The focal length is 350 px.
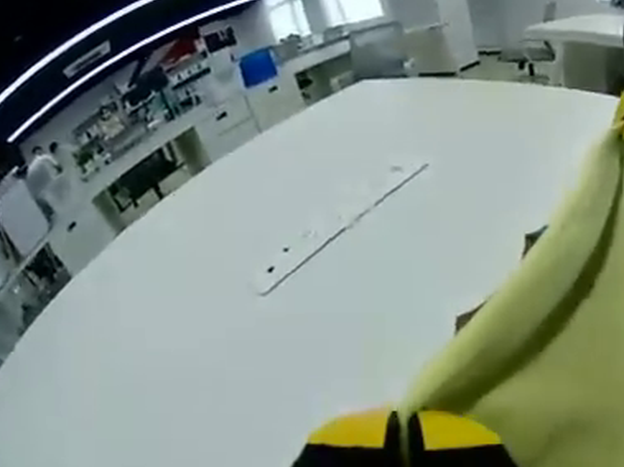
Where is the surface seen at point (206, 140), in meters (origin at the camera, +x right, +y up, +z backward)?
(-0.713, 0.606, -2.162)

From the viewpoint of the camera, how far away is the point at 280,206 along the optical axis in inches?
21.33

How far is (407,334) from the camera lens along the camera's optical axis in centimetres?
26.5

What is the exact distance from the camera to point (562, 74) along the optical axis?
5.635 ft

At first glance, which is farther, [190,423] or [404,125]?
[404,125]

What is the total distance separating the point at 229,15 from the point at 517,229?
7.30 metres

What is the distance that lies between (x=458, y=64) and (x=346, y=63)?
1.71 m

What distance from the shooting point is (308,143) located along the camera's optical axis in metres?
0.74

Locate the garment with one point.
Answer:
(582,260)

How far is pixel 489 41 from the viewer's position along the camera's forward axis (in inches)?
152.70

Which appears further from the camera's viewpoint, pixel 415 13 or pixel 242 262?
pixel 415 13

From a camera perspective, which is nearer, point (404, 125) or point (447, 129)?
point (447, 129)

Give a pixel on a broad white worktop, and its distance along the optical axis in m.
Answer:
[153, 356], 0.380 m

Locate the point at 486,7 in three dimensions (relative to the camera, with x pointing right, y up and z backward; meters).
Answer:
(2.116, 3.211, -3.584)

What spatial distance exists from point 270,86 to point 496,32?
138.42 inches

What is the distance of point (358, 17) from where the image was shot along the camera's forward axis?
482.4 cm

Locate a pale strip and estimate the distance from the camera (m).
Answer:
(343,224), 0.431 m

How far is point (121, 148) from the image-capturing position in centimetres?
323.0

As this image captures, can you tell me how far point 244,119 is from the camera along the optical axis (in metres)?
2.25

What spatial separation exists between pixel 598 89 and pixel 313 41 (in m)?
4.24
